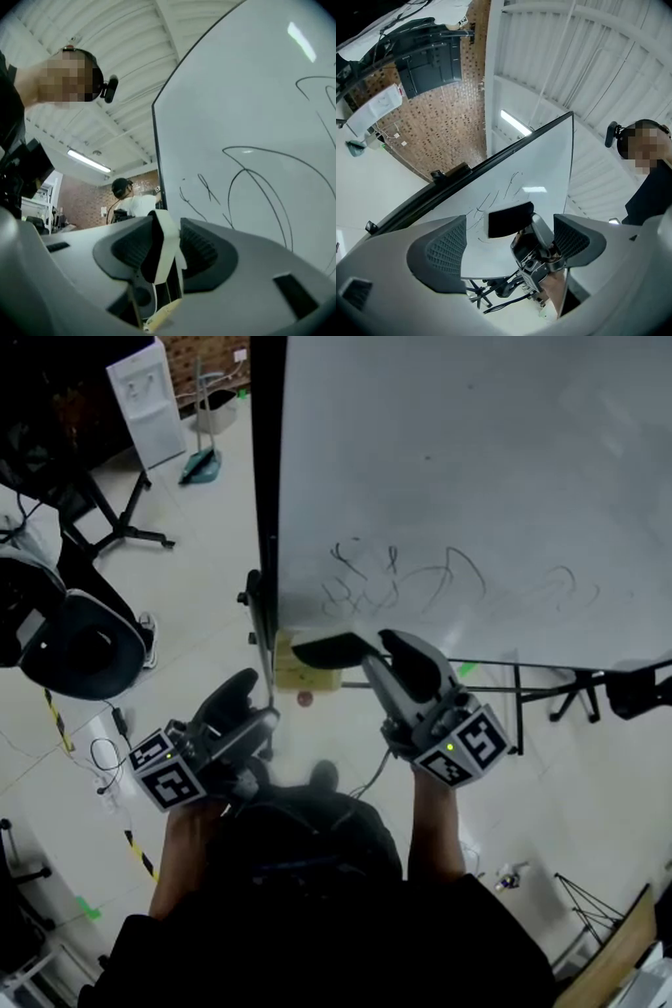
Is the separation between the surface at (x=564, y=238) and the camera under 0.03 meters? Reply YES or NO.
NO
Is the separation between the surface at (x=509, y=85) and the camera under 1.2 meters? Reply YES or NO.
NO
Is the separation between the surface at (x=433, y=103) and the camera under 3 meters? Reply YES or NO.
YES
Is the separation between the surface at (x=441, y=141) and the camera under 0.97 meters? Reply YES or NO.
NO
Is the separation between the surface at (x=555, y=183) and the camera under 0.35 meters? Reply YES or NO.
NO
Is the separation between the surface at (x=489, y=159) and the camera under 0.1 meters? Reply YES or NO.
NO
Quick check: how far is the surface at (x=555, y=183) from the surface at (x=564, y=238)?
around 0.495 meters
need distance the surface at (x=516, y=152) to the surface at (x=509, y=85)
around 2.198 meters
